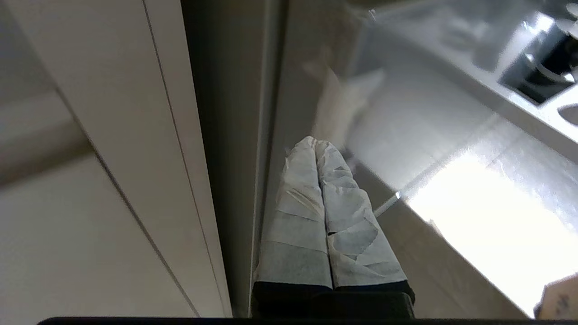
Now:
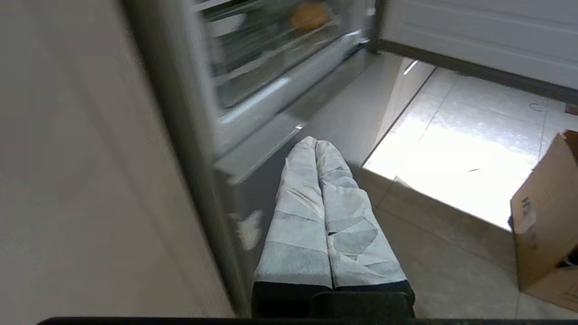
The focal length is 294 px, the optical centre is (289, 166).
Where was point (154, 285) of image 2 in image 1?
out of view
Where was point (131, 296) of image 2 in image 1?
out of view
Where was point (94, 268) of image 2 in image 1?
out of view
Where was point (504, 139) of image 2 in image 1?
[564, 211]
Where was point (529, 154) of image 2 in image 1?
out of view
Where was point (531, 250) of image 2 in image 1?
out of view
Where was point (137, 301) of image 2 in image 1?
out of view
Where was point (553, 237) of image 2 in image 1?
out of view
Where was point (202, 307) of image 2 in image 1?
out of view
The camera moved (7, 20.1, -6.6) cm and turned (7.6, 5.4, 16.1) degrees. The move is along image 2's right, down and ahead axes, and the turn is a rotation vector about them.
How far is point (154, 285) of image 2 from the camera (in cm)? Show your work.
Same point in image 1: out of view, so can't triangulate
Depth: about 51.3 cm
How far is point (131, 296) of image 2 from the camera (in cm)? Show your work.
Same point in image 1: out of view, so can't triangulate
Depth: about 47.6 cm
